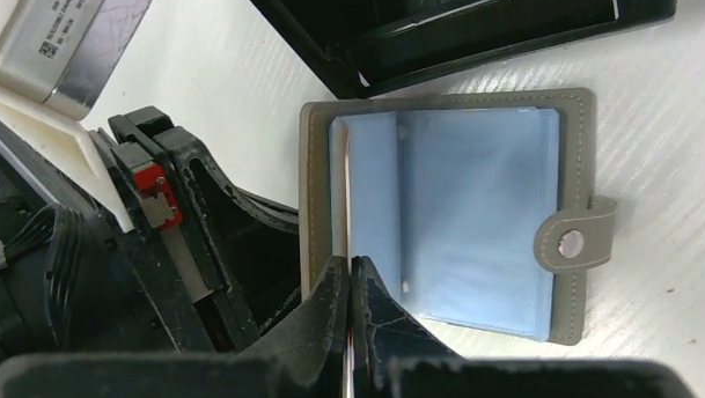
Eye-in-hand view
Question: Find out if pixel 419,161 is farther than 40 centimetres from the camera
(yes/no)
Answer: no

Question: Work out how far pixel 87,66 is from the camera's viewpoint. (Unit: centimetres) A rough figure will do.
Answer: ~13 centimetres

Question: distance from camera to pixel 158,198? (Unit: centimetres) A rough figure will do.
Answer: ~15 centimetres

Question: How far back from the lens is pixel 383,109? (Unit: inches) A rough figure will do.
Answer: ~9 inches

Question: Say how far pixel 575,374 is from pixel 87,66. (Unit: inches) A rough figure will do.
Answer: ~5 inches

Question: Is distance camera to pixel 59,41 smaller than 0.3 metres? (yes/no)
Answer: yes

